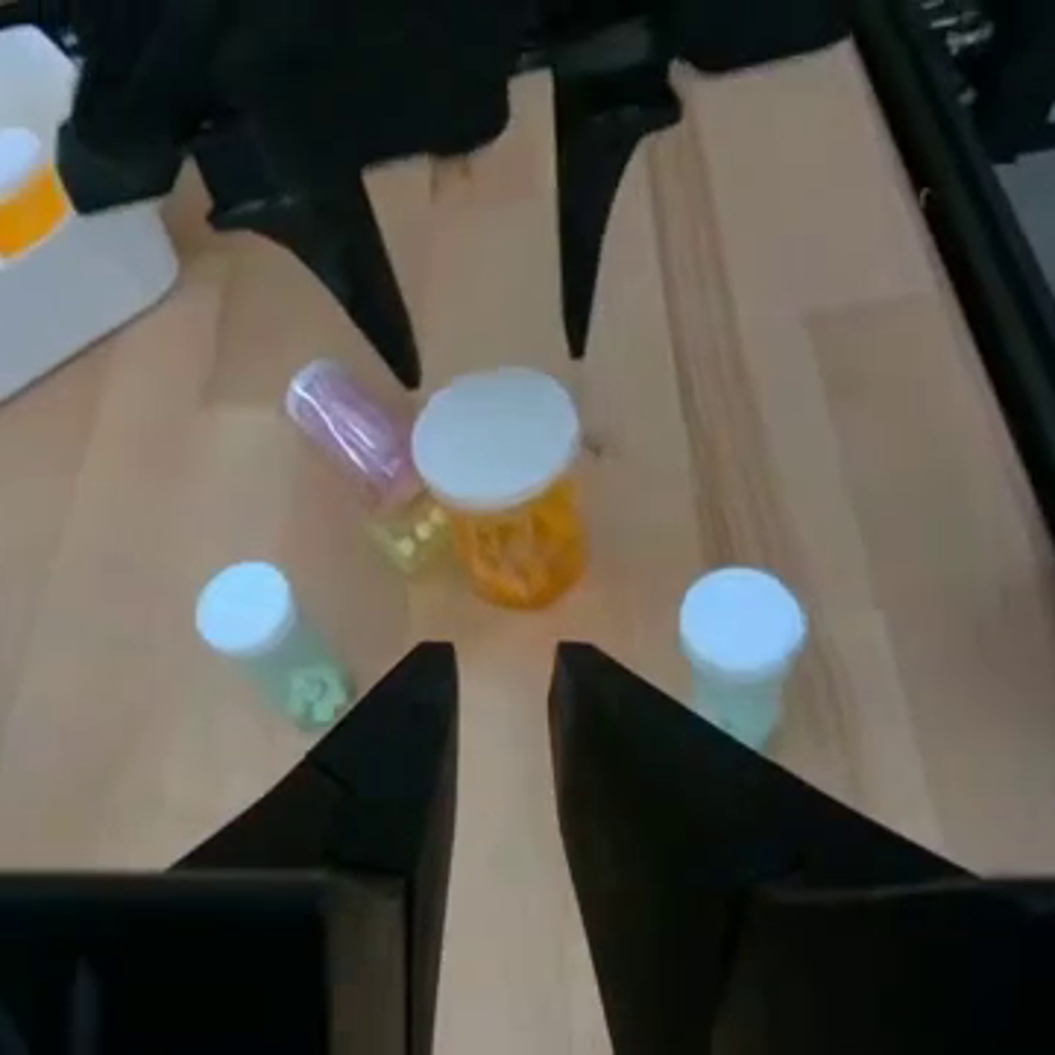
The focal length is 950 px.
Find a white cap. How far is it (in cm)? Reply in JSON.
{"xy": [499, 426], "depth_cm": 25.8}
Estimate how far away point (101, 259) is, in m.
0.40
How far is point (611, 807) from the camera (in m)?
0.08
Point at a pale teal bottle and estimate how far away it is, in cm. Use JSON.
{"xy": [250, 625], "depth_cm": 24.7}
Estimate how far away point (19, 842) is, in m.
0.30
